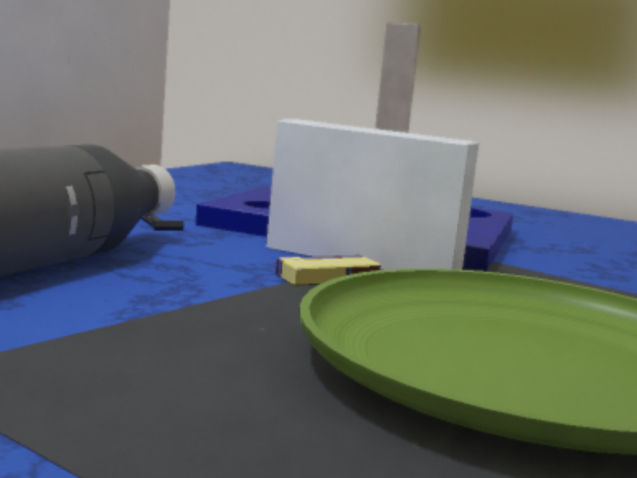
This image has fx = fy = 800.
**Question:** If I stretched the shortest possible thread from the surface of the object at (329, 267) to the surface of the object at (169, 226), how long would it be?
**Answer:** 4.5 inches

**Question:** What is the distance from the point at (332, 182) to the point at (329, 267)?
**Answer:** 2.6 inches

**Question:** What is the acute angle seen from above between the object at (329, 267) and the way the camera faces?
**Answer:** 58°

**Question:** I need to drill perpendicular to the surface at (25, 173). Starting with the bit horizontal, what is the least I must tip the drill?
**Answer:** 47°

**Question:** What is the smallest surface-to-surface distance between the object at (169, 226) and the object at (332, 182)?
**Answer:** 2.5 inches

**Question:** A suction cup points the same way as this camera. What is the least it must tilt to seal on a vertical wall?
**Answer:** 12°

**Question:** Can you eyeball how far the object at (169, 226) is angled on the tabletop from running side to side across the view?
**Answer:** 62°

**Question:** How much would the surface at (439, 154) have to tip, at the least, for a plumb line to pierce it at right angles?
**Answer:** 90°

